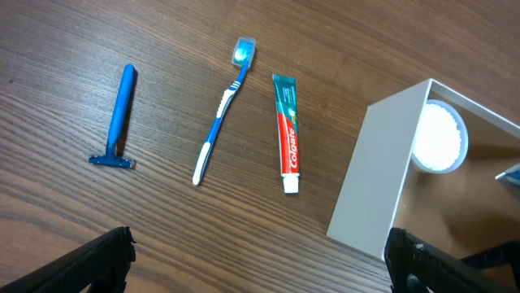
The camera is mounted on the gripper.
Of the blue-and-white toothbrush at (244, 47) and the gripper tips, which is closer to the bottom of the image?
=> the gripper tips
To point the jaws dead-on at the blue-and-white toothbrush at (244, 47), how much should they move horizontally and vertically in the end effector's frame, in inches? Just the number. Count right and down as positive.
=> -0.7, -1.6
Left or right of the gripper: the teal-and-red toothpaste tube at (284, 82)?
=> right
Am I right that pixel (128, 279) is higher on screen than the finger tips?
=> no
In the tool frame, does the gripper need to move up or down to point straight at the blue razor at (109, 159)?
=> down
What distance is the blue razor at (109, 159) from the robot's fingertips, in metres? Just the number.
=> 0.236
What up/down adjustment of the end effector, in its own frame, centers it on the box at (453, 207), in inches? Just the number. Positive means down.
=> 6.5
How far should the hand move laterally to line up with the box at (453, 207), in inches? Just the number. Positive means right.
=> 10.7
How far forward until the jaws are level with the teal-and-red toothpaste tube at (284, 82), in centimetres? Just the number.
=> 25.6
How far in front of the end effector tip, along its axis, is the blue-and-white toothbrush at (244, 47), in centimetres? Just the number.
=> 26.8
